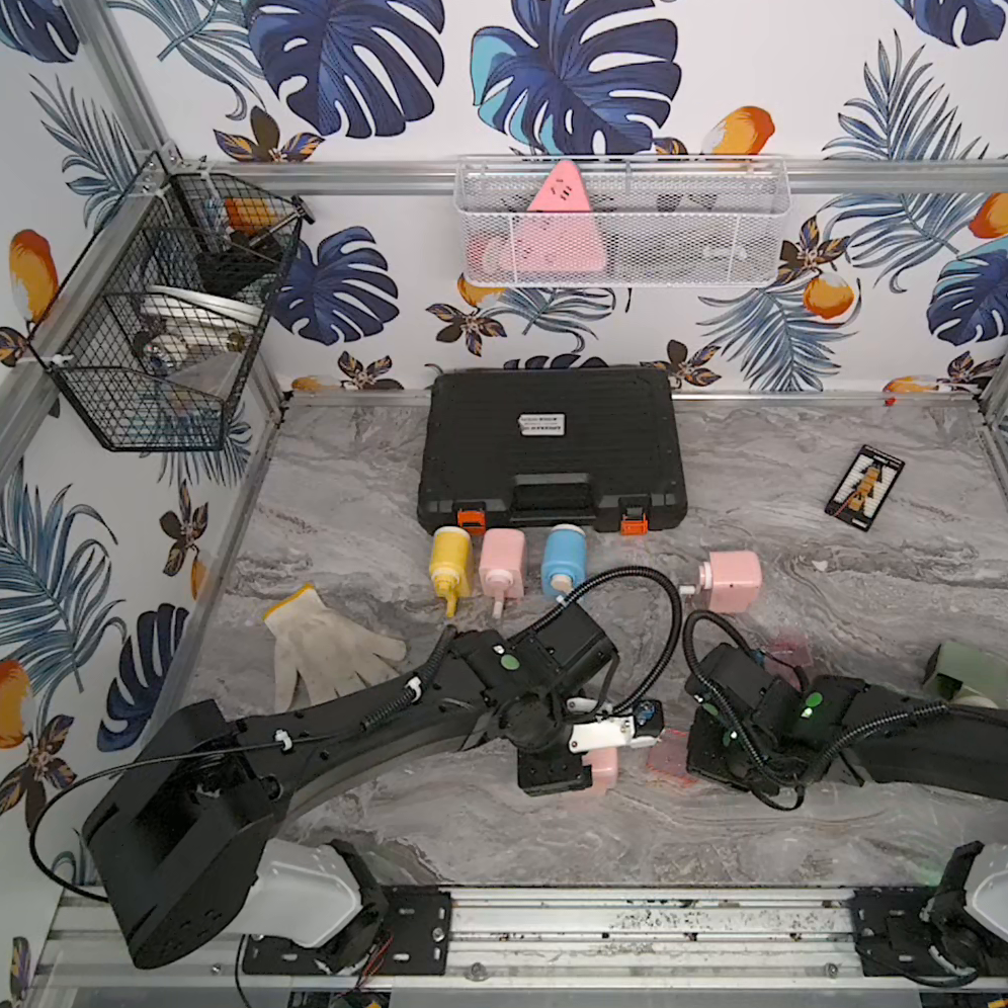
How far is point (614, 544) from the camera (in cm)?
106.4
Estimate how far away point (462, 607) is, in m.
0.996
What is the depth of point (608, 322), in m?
1.167
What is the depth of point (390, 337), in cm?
119.7
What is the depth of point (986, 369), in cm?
124.9
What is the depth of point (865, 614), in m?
0.998
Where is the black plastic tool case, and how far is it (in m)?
(518, 440), 1.088 m
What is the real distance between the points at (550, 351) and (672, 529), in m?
0.366
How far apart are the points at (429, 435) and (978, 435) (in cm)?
86.7
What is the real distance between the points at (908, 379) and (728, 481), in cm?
39.4
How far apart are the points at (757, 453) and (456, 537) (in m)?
0.488
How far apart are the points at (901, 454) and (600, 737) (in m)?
0.708
